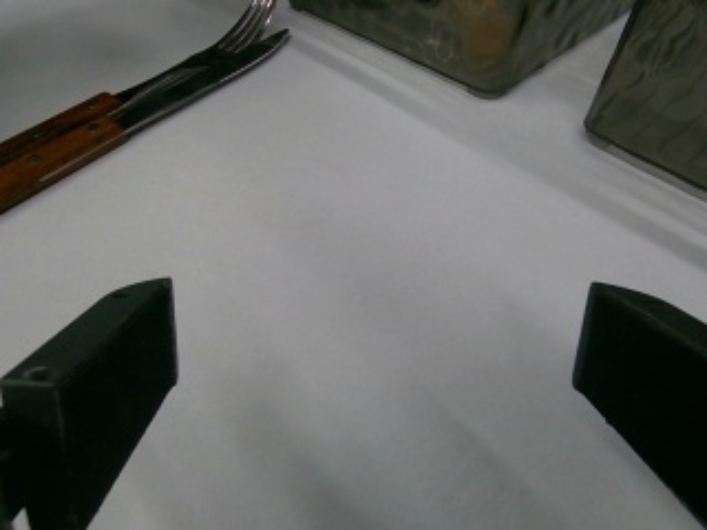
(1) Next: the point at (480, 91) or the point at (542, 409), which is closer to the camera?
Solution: the point at (542, 409)
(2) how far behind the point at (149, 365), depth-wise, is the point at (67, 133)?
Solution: about 12 cm
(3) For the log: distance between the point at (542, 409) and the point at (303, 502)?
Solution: about 7 cm
